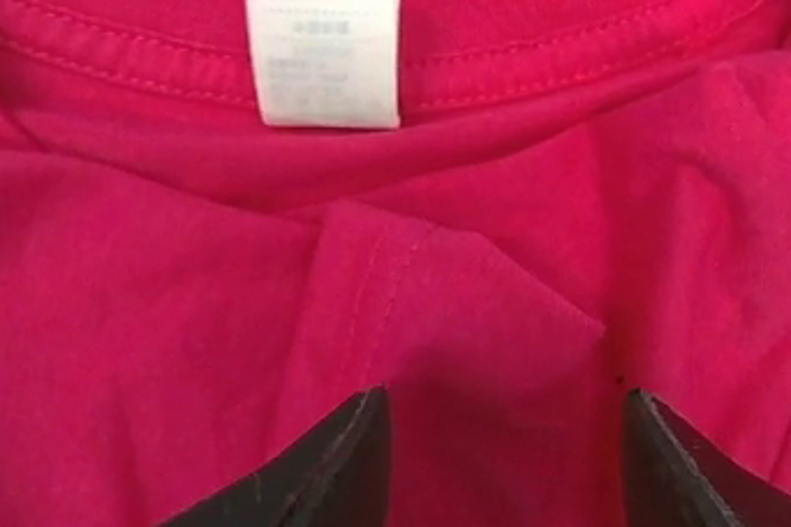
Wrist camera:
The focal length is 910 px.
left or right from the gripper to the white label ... Left.
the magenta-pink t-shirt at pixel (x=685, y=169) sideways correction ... 31mm to the right.
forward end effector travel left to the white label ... 56mm.
